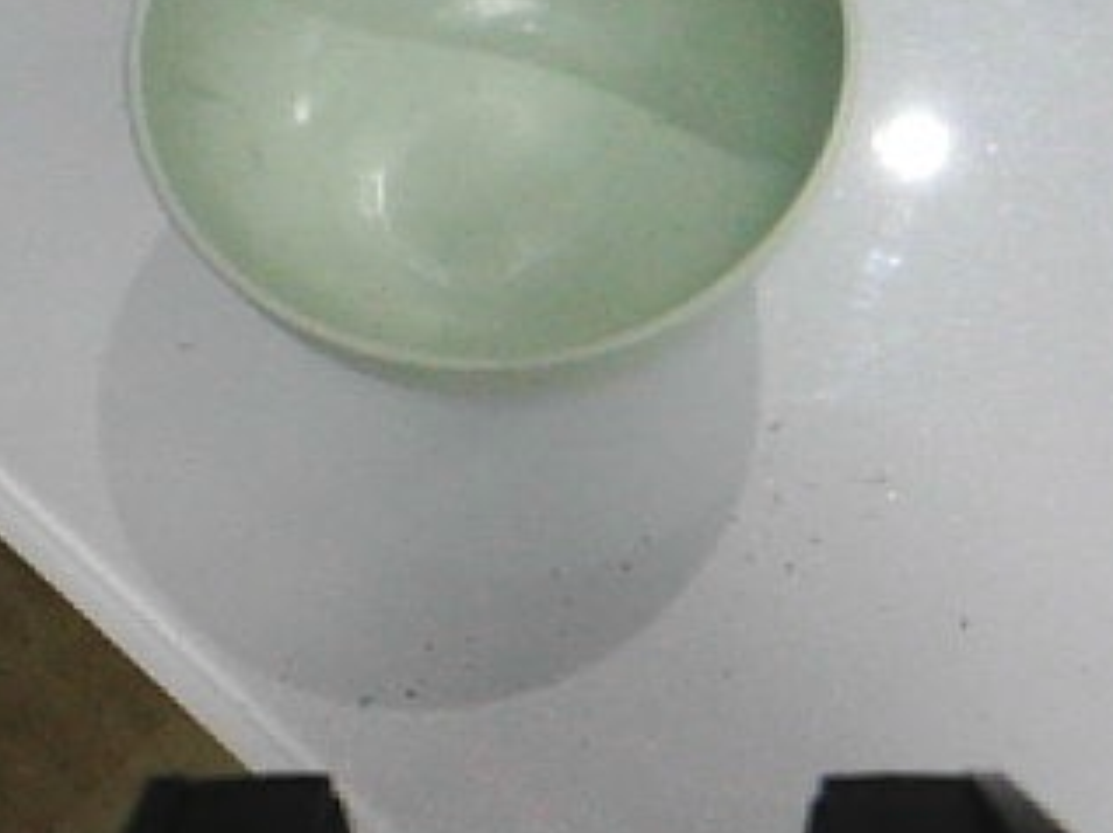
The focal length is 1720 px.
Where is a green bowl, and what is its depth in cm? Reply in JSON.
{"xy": [491, 36], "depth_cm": 36.8}
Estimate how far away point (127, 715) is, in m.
1.221
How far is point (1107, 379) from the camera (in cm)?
35.6
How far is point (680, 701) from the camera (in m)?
0.334
